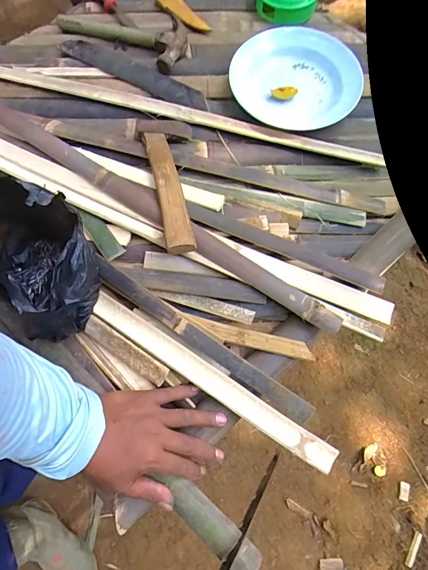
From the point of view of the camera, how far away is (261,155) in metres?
0.586

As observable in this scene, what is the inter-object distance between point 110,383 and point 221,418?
0.488ft

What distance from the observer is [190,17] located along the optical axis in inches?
26.56

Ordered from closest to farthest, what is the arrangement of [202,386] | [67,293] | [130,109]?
[67,293]
[202,386]
[130,109]

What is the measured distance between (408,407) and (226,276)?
937mm

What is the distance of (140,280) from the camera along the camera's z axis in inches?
18.58

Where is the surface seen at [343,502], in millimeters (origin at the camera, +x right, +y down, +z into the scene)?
(369, 619, 996)

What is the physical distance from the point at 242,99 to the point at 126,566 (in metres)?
1.162

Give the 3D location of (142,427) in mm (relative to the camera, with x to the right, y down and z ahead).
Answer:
(-77, 155, 380)

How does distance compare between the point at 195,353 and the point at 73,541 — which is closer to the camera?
the point at 195,353

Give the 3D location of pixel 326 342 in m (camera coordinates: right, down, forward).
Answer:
(0.365, 0.188, 1.134)

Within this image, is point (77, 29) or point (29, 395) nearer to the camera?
point (29, 395)

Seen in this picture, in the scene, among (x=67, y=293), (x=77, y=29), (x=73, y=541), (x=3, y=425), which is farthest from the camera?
(x=73, y=541)

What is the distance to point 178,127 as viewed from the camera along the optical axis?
22.79 inches

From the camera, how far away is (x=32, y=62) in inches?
26.19

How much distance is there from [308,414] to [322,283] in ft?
0.571

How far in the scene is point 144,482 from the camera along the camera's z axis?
1.250 feet

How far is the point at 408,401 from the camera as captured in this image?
1.096m

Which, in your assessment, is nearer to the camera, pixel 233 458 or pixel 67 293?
pixel 67 293

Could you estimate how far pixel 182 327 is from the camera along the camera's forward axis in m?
0.437

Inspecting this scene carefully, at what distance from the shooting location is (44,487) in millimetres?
1007

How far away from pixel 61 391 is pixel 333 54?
68.1cm

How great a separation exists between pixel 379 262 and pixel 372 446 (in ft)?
2.676
